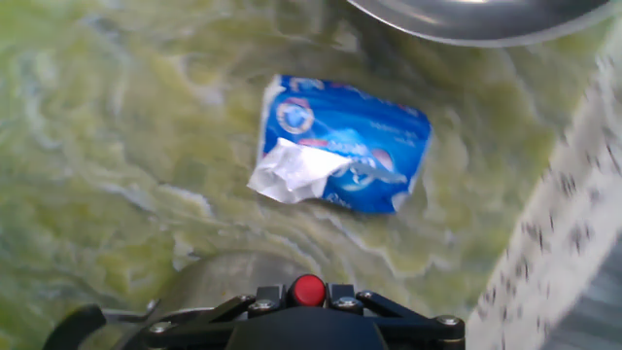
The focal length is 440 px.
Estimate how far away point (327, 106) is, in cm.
37.8
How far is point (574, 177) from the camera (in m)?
0.413
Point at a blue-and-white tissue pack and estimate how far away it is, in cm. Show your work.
Position in the image: (344, 140)
Edge pixels: (261, 134), (421, 162)
Apparent span = √((421 - 261)² + (162 - 134)²) = 162 px
Actual span ≈ 14.1 cm
Depth = focal length × actual span / apparent span = 440 × 14.1 / 162 = 38.3 cm
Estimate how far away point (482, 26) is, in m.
0.268
